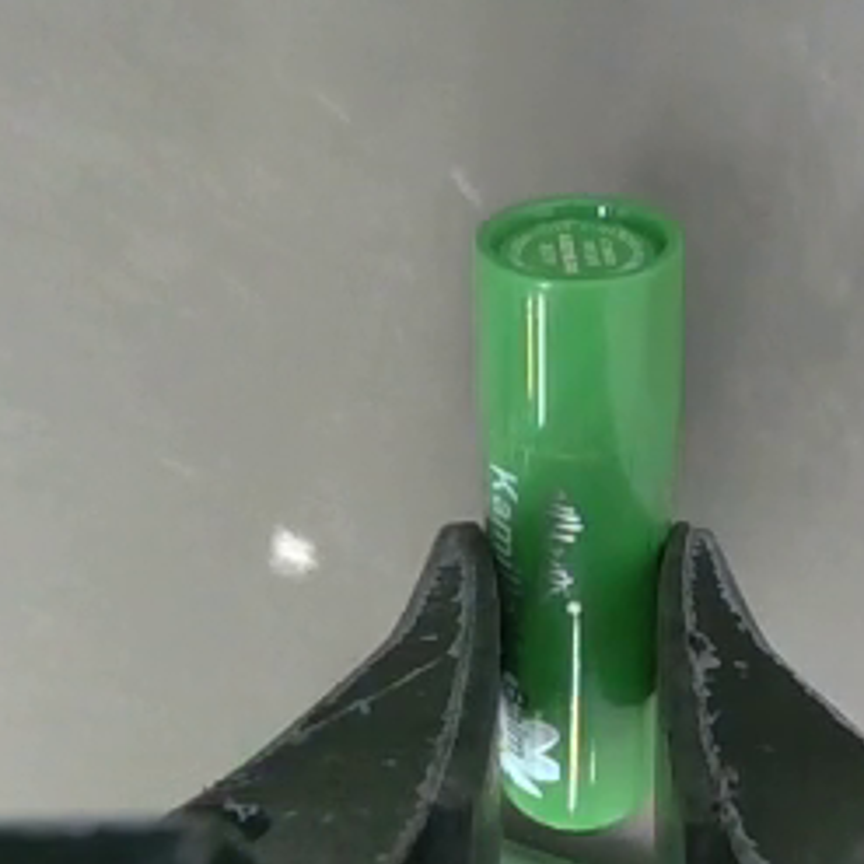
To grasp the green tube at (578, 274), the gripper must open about 0.02 m.
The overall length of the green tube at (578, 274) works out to 0.06 m.
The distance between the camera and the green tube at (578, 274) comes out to 0.12 m.
